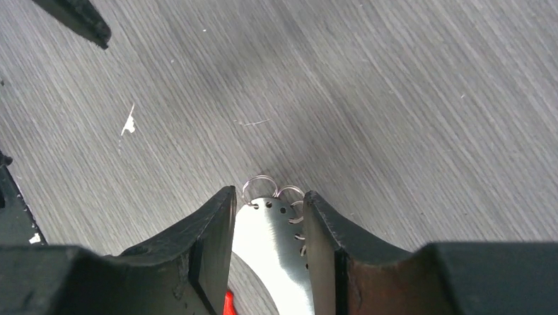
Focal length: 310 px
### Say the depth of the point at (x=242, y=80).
20.2 centimetres

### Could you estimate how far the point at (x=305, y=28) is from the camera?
19.8 centimetres

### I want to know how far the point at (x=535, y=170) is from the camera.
18.1 centimetres

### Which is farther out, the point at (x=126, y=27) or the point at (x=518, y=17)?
The point at (x=126, y=27)

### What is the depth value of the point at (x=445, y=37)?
18.8 centimetres

